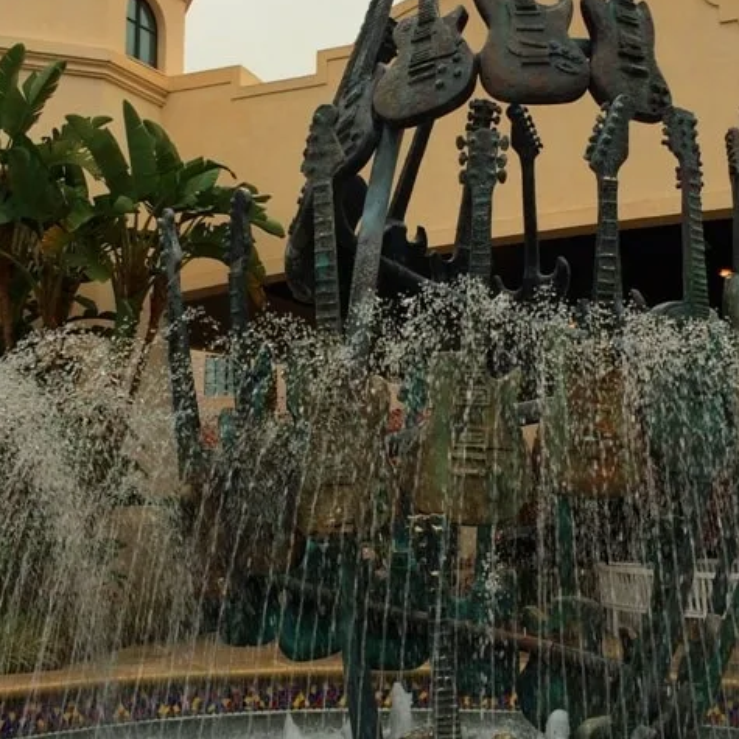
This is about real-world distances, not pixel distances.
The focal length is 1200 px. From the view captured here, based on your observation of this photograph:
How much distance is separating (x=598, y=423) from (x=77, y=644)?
26.1 ft

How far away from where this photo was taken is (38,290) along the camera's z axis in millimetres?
13685

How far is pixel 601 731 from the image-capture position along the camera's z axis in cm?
496

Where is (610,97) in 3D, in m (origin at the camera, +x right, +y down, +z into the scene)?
(1.12, -1.26, 5.52)

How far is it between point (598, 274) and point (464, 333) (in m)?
0.62

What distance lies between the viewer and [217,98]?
16.7 meters

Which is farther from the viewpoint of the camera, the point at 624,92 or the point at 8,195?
the point at 8,195

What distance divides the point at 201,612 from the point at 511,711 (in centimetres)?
221

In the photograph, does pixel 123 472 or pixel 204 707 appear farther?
pixel 123 472

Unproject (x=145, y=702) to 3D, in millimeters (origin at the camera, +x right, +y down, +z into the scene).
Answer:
(-1630, 2418, 8920)

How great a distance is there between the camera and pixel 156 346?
14.5 metres

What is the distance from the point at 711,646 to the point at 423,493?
1.44 metres

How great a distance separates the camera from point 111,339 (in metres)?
13.4

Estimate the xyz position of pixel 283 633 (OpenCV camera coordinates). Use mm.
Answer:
(-389, 1202, 5560)

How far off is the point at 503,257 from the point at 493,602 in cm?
1059

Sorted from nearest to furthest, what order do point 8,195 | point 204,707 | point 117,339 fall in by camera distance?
point 204,707
point 117,339
point 8,195

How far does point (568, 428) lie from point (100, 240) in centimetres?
975

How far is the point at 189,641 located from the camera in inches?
486

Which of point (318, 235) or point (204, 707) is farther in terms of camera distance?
point (204, 707)

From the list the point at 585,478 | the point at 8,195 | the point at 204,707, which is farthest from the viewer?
the point at 8,195

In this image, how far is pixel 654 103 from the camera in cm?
565

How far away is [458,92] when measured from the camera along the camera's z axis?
5346mm

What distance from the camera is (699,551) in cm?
563
